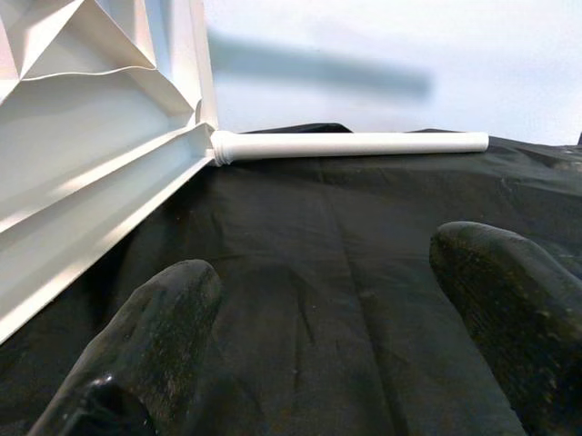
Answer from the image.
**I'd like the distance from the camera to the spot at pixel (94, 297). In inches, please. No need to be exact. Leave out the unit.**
10

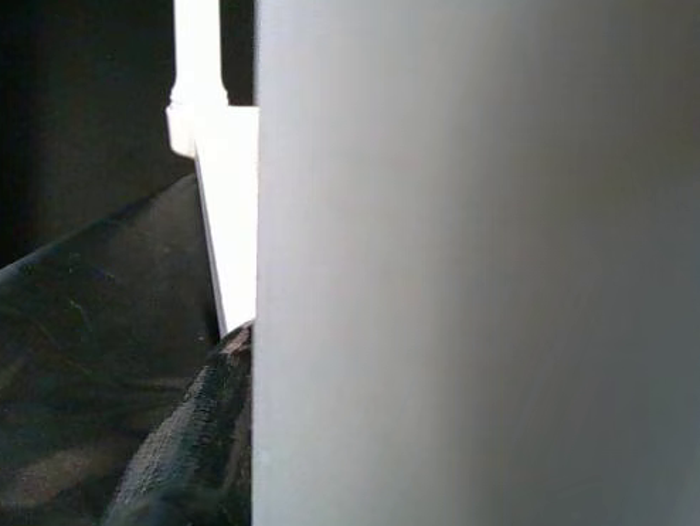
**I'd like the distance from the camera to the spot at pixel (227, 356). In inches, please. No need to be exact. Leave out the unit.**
3

